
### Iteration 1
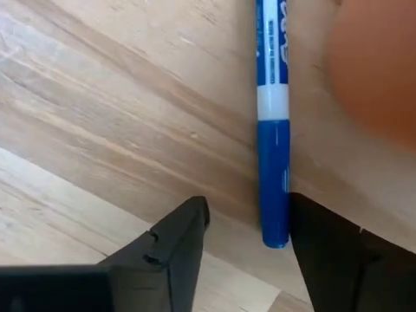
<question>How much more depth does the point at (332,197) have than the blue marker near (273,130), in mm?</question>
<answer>23</answer>
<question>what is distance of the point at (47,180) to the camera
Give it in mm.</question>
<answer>108</answer>
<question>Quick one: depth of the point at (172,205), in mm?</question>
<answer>111</answer>

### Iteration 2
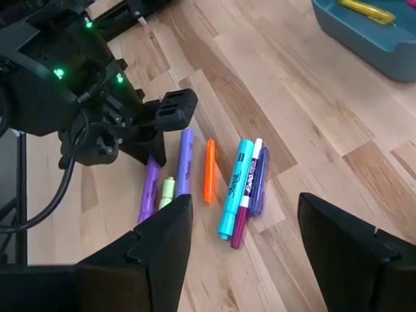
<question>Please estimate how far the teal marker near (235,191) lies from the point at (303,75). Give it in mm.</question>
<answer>188</answer>

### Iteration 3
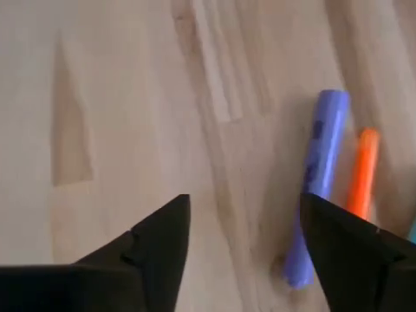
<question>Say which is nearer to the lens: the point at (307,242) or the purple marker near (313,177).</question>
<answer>point at (307,242)</answer>
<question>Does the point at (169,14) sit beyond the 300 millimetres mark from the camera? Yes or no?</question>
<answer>No</answer>
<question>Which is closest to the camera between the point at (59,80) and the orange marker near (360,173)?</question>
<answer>orange marker near (360,173)</answer>
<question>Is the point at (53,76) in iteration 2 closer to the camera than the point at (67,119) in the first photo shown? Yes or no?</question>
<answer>No</answer>
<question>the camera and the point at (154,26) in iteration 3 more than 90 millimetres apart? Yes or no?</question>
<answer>Yes</answer>

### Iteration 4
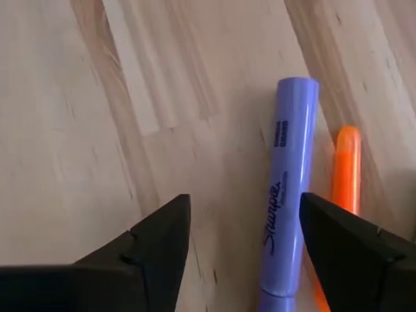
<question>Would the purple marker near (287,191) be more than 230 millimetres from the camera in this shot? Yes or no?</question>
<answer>No</answer>
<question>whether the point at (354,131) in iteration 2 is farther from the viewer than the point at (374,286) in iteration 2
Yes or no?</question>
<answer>Yes</answer>
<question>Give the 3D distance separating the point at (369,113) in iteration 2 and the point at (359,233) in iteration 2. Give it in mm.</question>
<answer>301</answer>
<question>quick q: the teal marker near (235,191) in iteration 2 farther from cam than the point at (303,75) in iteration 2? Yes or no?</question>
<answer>No</answer>
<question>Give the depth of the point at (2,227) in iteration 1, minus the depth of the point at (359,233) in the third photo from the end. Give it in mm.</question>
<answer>40</answer>
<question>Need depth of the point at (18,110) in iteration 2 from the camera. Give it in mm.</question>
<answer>235</answer>
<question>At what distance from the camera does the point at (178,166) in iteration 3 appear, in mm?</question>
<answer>196</answer>
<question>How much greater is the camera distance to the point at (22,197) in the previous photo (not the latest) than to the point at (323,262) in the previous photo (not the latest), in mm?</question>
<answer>128</answer>
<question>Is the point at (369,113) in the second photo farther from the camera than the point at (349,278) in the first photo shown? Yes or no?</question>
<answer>Yes</answer>
